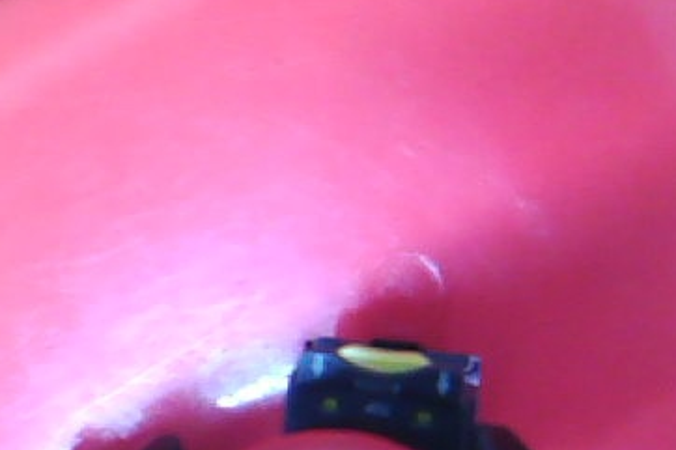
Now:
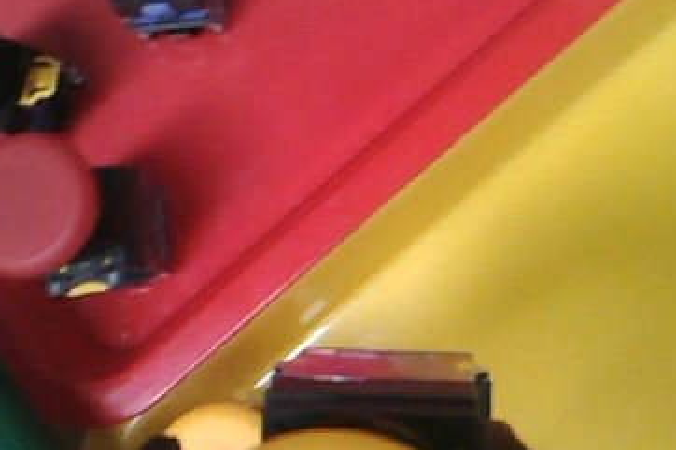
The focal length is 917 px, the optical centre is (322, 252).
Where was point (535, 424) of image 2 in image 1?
out of view
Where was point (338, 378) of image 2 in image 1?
moved
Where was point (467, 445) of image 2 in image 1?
on the gripper
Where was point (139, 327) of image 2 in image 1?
out of view
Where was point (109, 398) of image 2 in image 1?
out of view
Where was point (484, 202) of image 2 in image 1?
out of view
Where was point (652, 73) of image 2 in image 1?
out of view
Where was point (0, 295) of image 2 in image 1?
out of view
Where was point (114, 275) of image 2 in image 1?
out of view
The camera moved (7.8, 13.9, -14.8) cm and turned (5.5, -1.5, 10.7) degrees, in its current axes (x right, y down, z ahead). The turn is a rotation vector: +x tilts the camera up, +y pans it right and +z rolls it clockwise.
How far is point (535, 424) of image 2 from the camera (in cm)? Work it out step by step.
In image 1: out of view, so can't triangulate
Depth by eye ≈ 29.3 cm
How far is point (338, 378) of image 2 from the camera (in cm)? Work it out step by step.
In image 1: it moved, so can't triangulate
Depth by eye ≈ 10.5 cm
